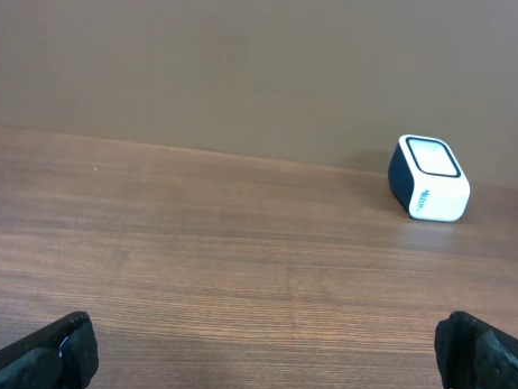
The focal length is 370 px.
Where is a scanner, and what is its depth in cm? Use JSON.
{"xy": [431, 178], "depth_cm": 50.9}
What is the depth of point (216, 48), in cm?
54.0
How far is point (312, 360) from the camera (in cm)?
29.3
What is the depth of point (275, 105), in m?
0.589
